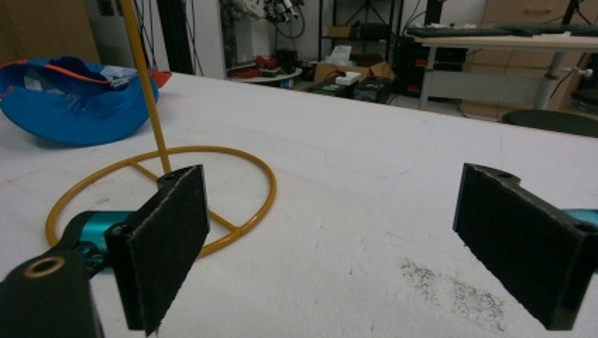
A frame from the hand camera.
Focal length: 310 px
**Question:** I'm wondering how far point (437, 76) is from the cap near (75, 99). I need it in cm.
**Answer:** 170 centimeters

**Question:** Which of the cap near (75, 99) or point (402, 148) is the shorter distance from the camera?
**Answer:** Point (402, 148)

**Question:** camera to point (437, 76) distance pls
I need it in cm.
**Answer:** 166 centimeters

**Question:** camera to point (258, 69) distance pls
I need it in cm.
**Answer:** 257 centimeters

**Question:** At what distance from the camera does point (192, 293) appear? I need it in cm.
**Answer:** 15 centimeters

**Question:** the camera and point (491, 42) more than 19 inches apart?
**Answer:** Yes

